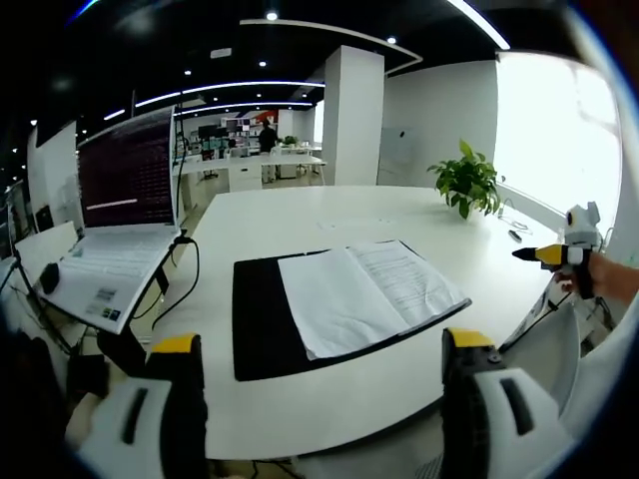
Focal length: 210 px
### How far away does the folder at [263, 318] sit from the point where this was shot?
Maybe 34.8 cm.

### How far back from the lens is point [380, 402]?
21.4 cm, roughly.

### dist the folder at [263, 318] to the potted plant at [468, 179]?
My estimate is 100.0 cm.

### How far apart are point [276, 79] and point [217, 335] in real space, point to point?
Somewhere around 561.1 cm.

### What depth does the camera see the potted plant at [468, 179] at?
I'd estimate 78.1 cm.

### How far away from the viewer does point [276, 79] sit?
399.7 cm.

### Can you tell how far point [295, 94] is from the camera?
Approximately 563.5 cm.

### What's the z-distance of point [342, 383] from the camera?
Somewhere near 24.5 cm.

